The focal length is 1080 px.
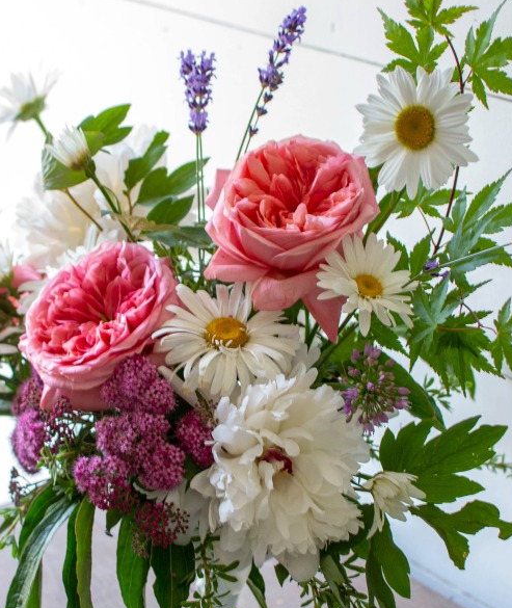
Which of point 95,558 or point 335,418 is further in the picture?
point 95,558

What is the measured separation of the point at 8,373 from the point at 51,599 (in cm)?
51

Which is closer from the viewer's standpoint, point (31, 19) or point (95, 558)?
point (95, 558)

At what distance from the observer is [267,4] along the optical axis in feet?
3.61

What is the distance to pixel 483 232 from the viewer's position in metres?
0.68

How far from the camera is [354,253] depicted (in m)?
0.67

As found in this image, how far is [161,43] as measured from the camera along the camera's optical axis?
1.26 metres

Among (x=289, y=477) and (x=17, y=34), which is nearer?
(x=289, y=477)

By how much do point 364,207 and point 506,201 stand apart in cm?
28

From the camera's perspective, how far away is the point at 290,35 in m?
0.74

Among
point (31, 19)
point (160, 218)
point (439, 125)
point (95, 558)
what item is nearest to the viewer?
point (439, 125)

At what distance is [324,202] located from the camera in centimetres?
68

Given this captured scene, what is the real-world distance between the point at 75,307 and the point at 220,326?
10 centimetres

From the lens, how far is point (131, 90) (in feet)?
4.34

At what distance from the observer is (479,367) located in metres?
0.71

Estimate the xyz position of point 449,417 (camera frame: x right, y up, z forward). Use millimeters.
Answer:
(183, -107, 1030)

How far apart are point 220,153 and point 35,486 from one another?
1.71 ft

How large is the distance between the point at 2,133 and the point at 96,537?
2.29 ft

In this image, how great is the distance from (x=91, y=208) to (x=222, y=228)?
0.19 metres

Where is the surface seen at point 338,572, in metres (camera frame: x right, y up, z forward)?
(0.05, -0.18, 0.72)

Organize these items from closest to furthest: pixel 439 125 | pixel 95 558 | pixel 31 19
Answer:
pixel 439 125, pixel 95 558, pixel 31 19

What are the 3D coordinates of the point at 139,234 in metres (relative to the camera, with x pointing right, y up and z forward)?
(-0.09, 0.05, 0.79)

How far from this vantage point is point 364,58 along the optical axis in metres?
1.01
